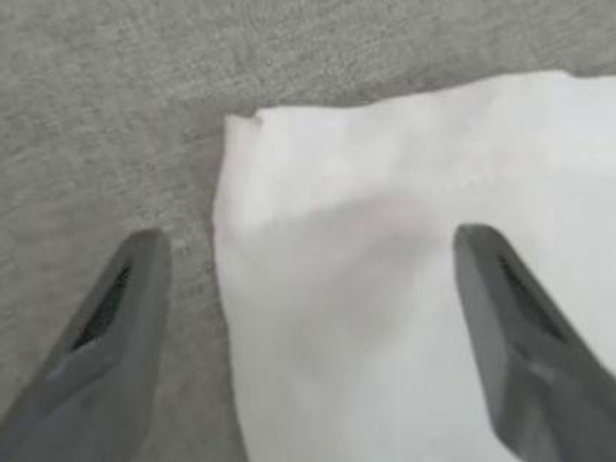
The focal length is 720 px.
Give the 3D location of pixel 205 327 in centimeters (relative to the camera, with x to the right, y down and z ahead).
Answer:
(-2.0, 1.8, 14.6)

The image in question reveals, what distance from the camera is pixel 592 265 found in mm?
160

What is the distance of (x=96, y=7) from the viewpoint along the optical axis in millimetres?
151

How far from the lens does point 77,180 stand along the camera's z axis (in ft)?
0.479

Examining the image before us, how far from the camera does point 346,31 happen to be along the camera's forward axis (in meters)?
0.162

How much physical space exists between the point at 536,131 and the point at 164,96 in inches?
3.26

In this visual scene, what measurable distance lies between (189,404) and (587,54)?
0.403 ft

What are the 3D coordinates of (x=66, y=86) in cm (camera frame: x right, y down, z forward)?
(-5.0, -3.0, 14.8)

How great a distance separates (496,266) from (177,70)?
8.8 centimetres

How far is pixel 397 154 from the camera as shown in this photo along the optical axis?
15.5cm

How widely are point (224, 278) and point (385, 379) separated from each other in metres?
0.038

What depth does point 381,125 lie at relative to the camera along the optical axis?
0.156m

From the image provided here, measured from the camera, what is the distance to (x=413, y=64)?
0.163 m

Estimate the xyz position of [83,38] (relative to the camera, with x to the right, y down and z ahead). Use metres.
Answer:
(-0.048, -0.041, 0.150)

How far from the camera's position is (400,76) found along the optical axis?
0.162 m

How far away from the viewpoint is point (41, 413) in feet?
0.265
